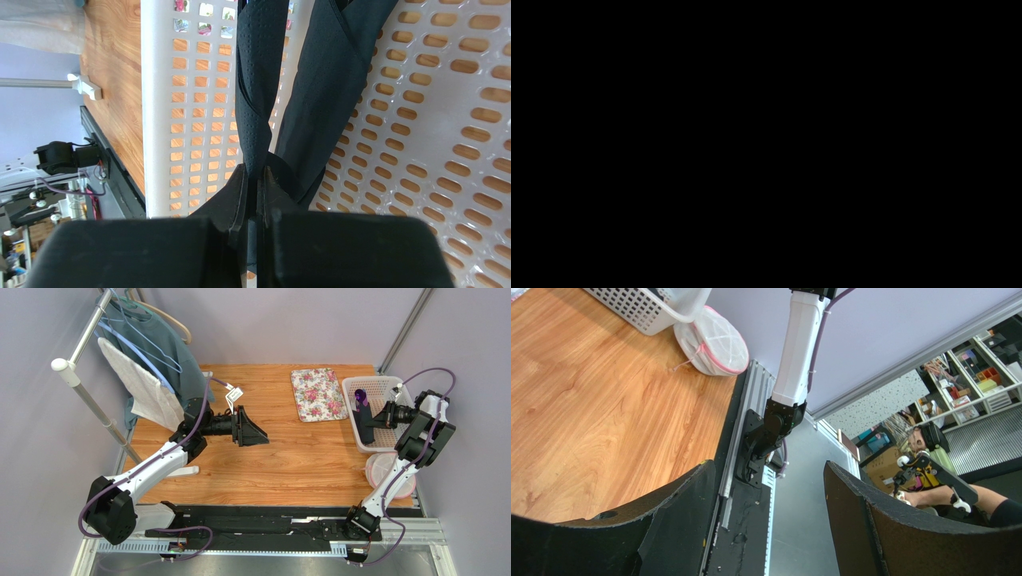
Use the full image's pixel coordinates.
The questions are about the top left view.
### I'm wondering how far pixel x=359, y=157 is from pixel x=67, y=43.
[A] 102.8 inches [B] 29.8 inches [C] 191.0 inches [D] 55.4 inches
[B]

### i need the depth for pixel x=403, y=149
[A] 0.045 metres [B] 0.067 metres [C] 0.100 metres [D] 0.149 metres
[D]

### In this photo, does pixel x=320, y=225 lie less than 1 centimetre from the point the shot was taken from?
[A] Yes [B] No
[B]

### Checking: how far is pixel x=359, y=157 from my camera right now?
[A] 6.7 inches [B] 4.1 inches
[A]

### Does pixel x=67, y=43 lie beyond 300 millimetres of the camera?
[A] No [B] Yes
[B]

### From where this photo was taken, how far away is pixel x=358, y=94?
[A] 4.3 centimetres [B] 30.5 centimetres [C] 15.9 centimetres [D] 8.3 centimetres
[C]

